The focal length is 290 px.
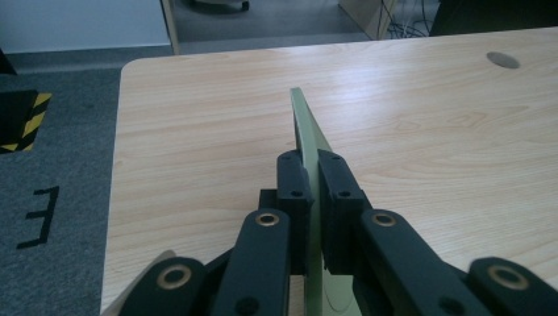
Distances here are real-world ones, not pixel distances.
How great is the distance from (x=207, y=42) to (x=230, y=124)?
136.6 centimetres

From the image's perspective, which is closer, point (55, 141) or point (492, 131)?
point (492, 131)

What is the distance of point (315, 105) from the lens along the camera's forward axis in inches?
12.98

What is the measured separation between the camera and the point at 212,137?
0.932 feet

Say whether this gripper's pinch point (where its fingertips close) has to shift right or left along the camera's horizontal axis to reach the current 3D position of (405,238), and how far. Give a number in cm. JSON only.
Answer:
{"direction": "right", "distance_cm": 1.9}

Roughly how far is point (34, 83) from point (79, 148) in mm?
495

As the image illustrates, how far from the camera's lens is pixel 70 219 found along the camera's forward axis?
0.863m

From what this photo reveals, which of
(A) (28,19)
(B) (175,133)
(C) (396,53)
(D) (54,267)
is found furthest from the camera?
(A) (28,19)

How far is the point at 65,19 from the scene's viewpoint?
120.0 cm

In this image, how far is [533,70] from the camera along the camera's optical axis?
0.430 m

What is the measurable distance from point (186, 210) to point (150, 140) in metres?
0.090

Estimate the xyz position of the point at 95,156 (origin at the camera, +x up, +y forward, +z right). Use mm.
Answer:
(8, 1022, -662)

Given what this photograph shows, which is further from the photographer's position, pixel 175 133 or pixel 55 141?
pixel 55 141

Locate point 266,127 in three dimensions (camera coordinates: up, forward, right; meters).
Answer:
(0.033, 0.300, -0.013)

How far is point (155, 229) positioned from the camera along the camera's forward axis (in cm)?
21.7

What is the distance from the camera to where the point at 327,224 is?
0.083 m

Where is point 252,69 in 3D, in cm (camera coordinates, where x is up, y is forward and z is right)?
(11.5, 36.8, -3.5)

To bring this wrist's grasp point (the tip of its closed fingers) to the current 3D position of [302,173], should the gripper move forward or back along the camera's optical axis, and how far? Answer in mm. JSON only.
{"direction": "back", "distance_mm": 21}

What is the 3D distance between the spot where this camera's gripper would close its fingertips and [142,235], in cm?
15.8

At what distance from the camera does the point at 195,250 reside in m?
0.209

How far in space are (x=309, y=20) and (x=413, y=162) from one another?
1737mm

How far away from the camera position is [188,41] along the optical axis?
58.77 inches

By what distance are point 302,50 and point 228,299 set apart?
1.322 feet

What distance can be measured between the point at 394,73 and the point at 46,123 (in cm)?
128.3

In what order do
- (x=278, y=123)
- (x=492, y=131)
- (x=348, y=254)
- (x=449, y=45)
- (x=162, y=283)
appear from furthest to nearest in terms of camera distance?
1. (x=449, y=45)
2. (x=492, y=131)
3. (x=278, y=123)
4. (x=348, y=254)
5. (x=162, y=283)

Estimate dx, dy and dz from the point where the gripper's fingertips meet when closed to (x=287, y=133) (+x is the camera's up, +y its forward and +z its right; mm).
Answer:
(33, 183, -1)

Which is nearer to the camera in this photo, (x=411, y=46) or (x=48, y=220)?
(x=411, y=46)
